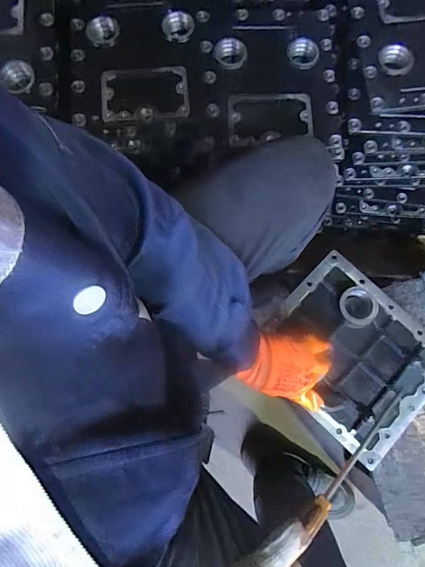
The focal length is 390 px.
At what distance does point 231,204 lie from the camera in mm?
428

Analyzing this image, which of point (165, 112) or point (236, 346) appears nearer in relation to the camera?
point (236, 346)

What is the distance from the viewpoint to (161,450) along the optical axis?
0.20 metres

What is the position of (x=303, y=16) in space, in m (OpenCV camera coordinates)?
(0.154, -0.443, 0.652)

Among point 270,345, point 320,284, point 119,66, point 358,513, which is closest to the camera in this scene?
point 270,345

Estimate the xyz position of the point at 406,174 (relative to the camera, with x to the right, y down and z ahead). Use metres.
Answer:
(0.328, -0.184, 0.635)

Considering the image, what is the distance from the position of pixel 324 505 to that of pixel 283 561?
0.06 metres

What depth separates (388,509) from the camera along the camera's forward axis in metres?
0.51

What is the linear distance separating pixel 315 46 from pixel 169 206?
50.1 cm

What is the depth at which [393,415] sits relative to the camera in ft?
1.73

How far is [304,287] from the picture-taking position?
22.89 inches

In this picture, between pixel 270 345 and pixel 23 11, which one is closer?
pixel 270 345

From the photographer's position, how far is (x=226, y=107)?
1.994 feet

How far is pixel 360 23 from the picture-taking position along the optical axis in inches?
24.01

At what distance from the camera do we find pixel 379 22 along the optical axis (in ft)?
1.95

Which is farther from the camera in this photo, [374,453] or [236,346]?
[374,453]

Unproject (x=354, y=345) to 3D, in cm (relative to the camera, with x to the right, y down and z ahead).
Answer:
(21.0, 9.2, 55.1)

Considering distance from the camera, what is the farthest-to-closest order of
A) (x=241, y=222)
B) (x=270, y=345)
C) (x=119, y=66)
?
(x=119, y=66) → (x=270, y=345) → (x=241, y=222)

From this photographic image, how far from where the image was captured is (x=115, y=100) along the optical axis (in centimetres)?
59.5

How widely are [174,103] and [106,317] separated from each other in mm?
487

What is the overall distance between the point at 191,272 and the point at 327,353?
0.26 metres

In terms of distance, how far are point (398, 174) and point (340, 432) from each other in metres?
0.43

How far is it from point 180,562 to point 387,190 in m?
0.64
